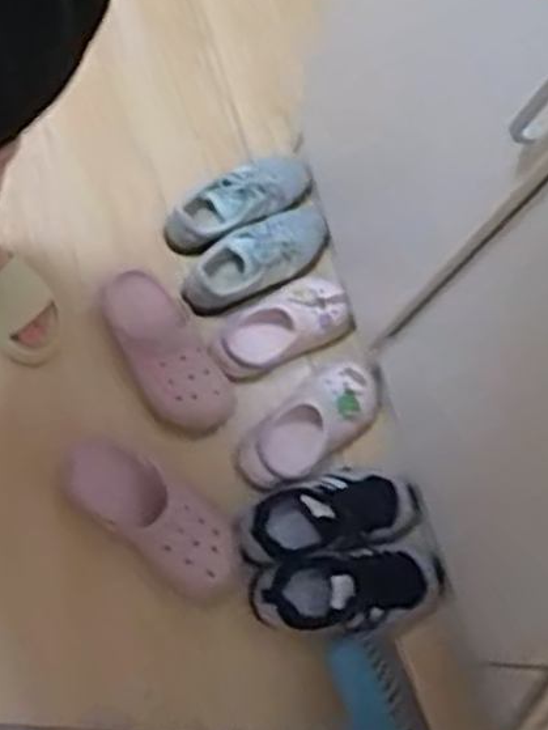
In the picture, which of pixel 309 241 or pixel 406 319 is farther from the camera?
pixel 309 241

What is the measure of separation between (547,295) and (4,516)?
27.44 inches

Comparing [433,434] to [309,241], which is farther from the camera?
[309,241]

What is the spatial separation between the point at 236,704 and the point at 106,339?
464 millimetres

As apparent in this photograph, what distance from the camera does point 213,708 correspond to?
1070 millimetres

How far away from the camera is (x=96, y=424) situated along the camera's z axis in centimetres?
115.5

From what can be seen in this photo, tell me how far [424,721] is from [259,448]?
1.201 ft

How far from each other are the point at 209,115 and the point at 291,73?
165 mm

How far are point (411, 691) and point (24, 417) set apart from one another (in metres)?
0.585

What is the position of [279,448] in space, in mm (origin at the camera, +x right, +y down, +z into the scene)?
(3, 104, 1171)

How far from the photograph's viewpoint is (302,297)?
121.2 cm

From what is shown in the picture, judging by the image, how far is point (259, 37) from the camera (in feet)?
4.564

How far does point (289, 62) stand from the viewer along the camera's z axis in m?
1.392

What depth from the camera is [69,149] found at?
4.050 ft

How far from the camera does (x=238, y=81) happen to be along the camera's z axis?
4.465 ft

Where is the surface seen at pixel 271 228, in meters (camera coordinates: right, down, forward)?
(-0.004, -0.191, 1.208)

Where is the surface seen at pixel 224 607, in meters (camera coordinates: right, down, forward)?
(-0.066, 0.294, 1.134)

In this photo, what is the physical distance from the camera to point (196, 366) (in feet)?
3.715

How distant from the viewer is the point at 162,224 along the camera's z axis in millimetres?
1242

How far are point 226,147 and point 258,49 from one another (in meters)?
0.205
